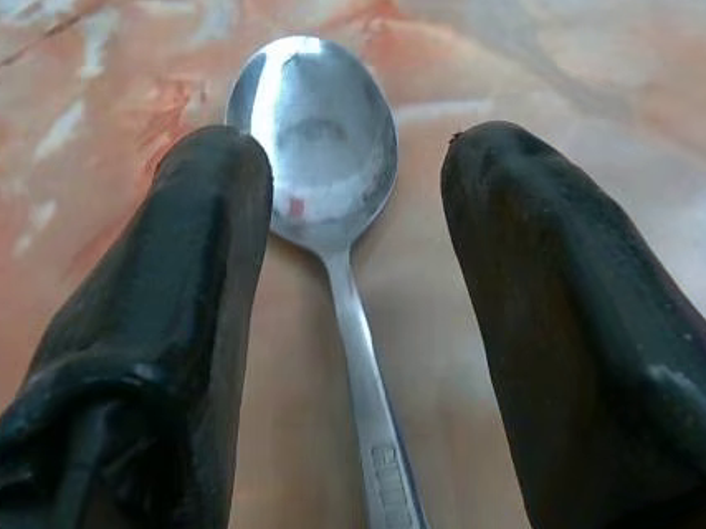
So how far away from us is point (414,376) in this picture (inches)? 4.8in.
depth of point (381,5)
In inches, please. 8.2in.
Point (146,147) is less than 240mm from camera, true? Yes.
